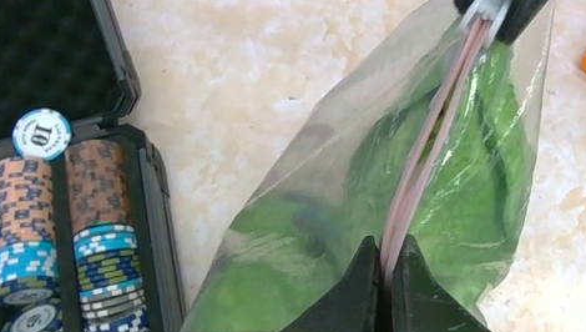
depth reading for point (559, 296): 38 centimeters
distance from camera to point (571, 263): 39 centimeters
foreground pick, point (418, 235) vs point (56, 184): point (418, 235)
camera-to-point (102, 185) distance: 40 centimeters
